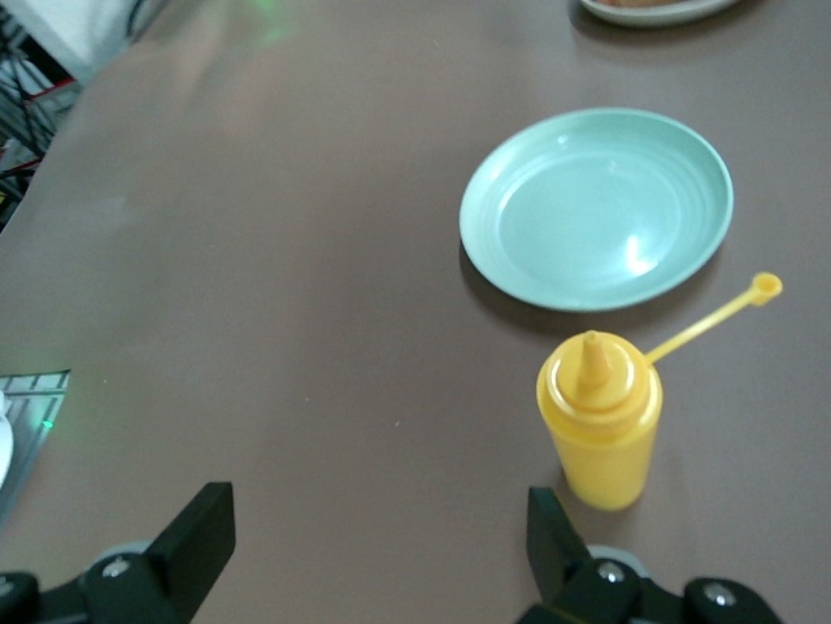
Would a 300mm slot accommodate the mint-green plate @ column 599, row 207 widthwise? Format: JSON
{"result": true}
